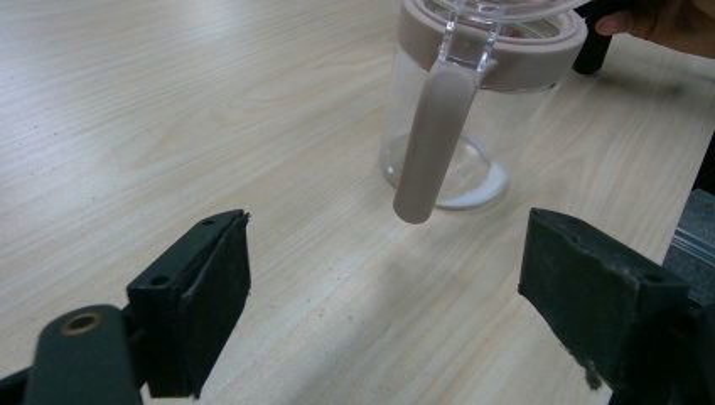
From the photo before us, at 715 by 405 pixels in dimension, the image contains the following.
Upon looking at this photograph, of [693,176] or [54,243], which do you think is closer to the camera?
[54,243]

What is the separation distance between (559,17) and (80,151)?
10.23 inches

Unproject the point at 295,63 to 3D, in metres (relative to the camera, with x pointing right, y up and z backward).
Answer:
(-0.051, 0.114, -0.299)

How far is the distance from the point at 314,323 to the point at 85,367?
0.107 meters

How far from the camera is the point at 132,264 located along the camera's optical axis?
164 mm

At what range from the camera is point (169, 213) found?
186 millimetres

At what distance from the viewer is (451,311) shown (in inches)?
6.44

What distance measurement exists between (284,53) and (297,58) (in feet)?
0.046

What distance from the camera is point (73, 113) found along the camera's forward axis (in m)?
0.231

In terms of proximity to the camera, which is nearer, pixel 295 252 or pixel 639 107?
pixel 295 252

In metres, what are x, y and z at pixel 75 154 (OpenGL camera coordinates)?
(-0.162, 0.028, -0.207)

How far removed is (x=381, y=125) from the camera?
0.253 metres

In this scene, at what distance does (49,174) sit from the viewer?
19.5cm

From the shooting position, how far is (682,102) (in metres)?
0.313

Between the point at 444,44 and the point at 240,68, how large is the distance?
206 mm

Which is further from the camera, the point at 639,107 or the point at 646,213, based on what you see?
the point at 639,107

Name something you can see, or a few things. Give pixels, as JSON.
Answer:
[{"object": "jar", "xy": [471, 108]}]

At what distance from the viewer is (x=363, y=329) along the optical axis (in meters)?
0.154
